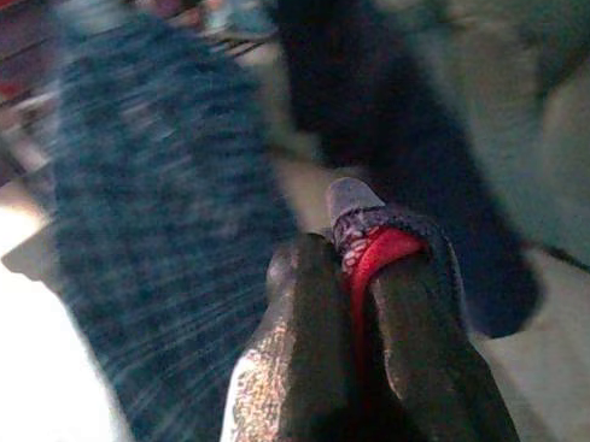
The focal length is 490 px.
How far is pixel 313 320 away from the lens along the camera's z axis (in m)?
0.063

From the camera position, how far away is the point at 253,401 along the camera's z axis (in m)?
0.058

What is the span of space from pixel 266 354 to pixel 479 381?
0.026 meters

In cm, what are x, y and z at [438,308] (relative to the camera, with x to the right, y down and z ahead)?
(2.0, 1.2, 6.6)

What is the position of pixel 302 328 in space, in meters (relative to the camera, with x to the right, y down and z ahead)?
(0.001, 0.014, 0.062)

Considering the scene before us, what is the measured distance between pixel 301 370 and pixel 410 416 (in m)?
0.014

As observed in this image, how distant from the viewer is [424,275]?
7.1 cm

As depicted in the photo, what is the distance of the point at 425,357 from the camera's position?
0.059m

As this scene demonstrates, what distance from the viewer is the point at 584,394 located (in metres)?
0.770

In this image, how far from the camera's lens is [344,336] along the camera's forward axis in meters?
0.062

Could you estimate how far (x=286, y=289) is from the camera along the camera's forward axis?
0.069 m

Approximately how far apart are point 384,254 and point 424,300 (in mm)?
10

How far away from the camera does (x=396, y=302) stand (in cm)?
6.6

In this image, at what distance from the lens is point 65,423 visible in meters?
1.024

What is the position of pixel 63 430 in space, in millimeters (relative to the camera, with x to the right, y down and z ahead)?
(-476, 432, 1010)

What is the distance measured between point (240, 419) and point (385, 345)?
0.020m

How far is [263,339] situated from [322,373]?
0.010 meters
